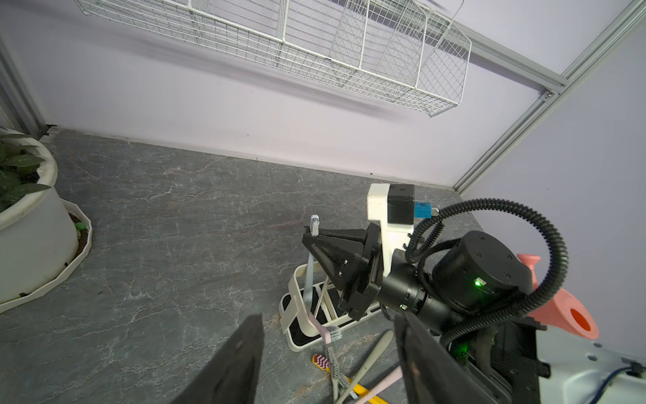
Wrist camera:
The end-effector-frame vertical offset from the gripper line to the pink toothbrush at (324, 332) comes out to 6.9 in down.
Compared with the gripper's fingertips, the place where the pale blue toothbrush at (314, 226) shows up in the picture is higher.
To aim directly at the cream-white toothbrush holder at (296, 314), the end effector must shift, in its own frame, down.
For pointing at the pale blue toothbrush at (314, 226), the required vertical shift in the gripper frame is down.
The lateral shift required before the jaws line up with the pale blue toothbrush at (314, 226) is 0.6 in left.
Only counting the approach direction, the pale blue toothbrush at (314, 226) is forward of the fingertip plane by 7.2 in.
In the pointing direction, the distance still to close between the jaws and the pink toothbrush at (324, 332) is 4.7 in.
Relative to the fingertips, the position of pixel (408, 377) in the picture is lower.
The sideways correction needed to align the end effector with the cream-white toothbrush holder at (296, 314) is 1.6 in left.
